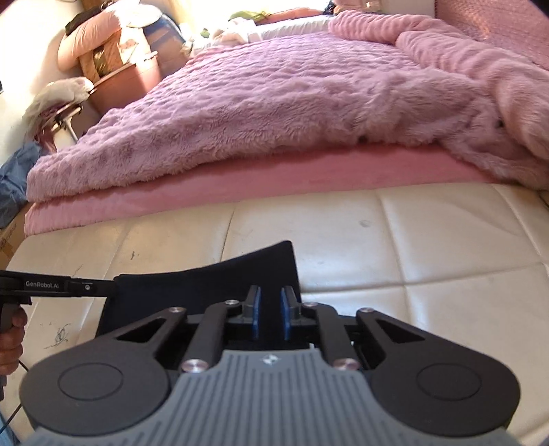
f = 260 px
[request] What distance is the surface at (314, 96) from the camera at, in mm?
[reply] It's about 341 millimetres away.
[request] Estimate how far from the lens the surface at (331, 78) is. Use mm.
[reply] I'd say 380 millimetres.
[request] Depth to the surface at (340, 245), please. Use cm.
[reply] The surface at (340, 245) sits about 26.1 centimetres away.
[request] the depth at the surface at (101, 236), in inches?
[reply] Somewhere near 15.6 inches.
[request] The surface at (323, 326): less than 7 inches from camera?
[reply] yes
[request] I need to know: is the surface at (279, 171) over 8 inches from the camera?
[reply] yes
